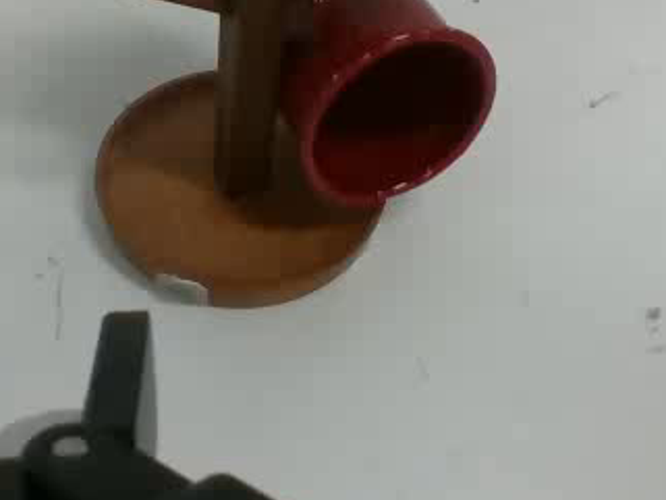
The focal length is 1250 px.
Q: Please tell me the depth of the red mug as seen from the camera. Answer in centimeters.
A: 63.0
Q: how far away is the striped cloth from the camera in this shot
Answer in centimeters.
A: not in this picture
